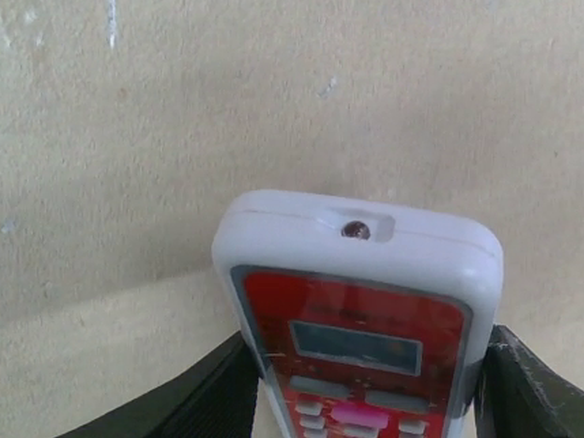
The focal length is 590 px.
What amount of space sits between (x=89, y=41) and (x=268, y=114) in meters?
0.046

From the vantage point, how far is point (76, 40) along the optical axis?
0.152 metres

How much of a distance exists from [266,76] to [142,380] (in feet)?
0.322

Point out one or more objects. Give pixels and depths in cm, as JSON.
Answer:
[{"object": "remote control", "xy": [355, 316], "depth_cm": 11.0}]

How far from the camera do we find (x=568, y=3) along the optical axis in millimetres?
175

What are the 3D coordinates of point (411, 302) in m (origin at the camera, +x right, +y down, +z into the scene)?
(0.021, 0.015, 0.102)

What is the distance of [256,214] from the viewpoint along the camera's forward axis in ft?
0.353

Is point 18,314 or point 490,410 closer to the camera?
point 490,410

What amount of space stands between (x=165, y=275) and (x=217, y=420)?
7.5 centimetres

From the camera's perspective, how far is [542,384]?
0.310ft

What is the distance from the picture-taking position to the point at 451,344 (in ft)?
0.358

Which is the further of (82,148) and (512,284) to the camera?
(512,284)

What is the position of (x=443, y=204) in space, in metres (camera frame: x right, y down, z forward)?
(0.050, -0.005, 0.190)

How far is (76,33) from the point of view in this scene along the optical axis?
5.96 inches

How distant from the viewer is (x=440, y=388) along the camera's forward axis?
124 mm

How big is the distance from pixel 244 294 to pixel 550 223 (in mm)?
137

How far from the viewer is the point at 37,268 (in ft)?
0.554

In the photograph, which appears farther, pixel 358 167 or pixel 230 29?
pixel 358 167
